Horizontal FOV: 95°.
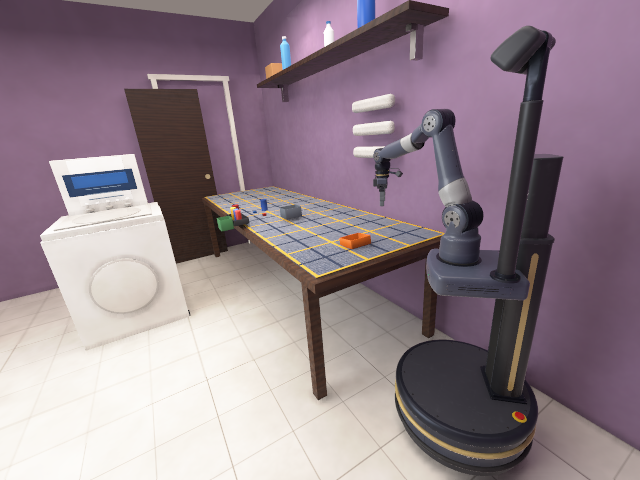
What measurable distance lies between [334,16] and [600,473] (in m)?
3.055

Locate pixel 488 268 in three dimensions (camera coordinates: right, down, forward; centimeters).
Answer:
(61.2, 10.4, 106.2)

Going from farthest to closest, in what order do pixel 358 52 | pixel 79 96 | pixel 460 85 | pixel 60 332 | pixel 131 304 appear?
pixel 79 96 → pixel 60 332 → pixel 131 304 → pixel 358 52 → pixel 460 85

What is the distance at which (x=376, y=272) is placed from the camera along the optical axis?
5.173 feet

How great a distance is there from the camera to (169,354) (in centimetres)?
204.5

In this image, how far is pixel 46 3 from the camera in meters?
2.636

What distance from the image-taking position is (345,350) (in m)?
1.955

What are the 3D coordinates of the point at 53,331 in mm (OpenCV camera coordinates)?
(-2205, 757, 2418)

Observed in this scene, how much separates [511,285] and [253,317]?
191.4cm

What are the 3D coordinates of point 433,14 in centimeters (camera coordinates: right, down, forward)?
(55.7, -110.6, 143.4)

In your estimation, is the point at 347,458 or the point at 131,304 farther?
the point at 131,304

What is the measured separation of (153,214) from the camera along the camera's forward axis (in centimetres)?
220.2

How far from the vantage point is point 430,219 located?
6.289ft

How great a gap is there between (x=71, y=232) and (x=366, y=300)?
7.229 feet

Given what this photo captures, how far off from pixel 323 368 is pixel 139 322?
1.607 metres

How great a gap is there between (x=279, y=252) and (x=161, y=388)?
109.9 centimetres

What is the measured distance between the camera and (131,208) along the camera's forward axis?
7.829 ft

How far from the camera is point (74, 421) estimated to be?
158.8 cm

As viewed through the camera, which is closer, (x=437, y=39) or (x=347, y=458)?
(x=347, y=458)

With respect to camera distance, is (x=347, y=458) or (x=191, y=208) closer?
(x=347, y=458)

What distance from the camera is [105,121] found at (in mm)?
3053

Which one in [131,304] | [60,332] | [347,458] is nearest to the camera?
[347,458]

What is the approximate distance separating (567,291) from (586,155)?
602 mm
